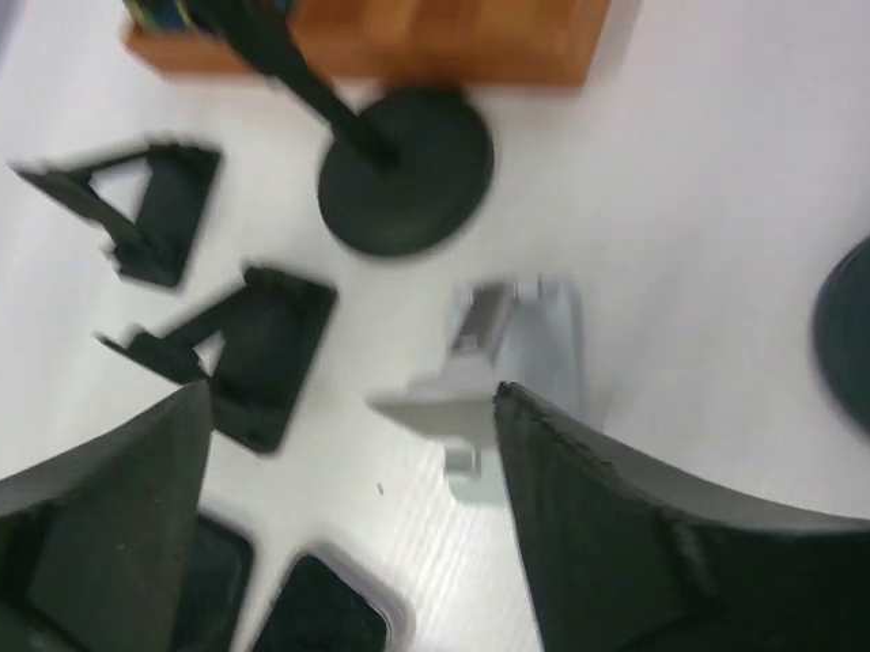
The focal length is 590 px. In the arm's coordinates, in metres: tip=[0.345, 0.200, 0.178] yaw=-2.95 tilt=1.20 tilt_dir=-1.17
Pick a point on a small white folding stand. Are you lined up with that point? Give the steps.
Small white folding stand: at (536, 319)
Spot straight below the gripper: (471, 426)
Error right in the image ≈ 0.016 m
Error up in the image ≈ 0.058 m
Image right, in the arm's axes = (cos(yaw), sin(yaw)) = (cos(-2.95), sin(-2.95)) = (-0.982, -0.190)
Image up, in the arm's axes = (-sin(yaw), cos(yaw)) = (0.190, -0.982)
Move = error right × image right + error up × image up = 0.016 × (-0.982, -0.190) + 0.058 × (0.190, -0.982) = (-0.005, -0.060) m
Target = tip + move = (0.345, 0.200) + (-0.005, -0.060) = (0.340, 0.140) m
Distance to move = √((-0.005)² + (-0.060)²) = 0.060 m
Lined up (within 0.02 m)? 0.060 ≥ 0.02, so no
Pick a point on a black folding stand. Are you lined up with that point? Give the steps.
Black folding stand: at (271, 315)
Spot straight below the gripper: (471, 426)
Error right in the image ≈ -0.148 m
Error up in the image ≈ 0.083 m
Image right, in the arm's axes = (cos(yaw), sin(yaw)) = (cos(-2.95), sin(-2.95)) = (-0.982, -0.190)
Image up, in the arm's axes = (-sin(yaw), cos(yaw)) = (0.190, -0.982)
Move = error right × image right + error up × image up = -0.148 × (-0.982, -0.190) + 0.083 × (0.190, -0.982) = (0.161, -0.053) m
Target = tip + move = (0.345, 0.200) + (0.161, -0.053) = (0.506, 0.147) m
Distance to move = √(0.161² + (-0.053)²) = 0.169 m
Lined up (within 0.02 m)? 0.169 ≥ 0.02, so no
